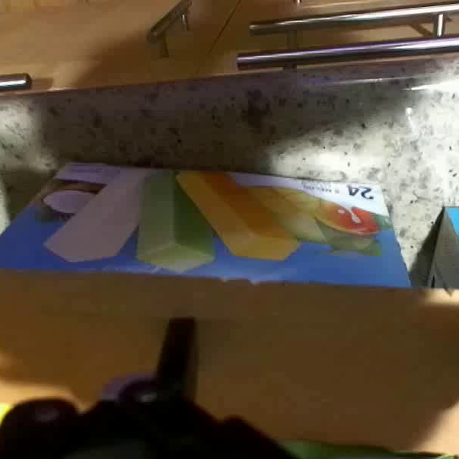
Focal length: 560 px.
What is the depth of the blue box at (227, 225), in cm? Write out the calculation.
Actual span ≈ 20.6 cm
Endpoints: (19, 214), (394, 234)
Apparent span = √((394 - 19)² + (234 - 214)²) = 376 px
Depth = focal length · actual span / apparent span = 560 · 20.6 / 376 = 30.7 cm
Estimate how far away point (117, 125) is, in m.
0.355
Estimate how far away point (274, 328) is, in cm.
15.6
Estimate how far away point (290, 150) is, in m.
0.352
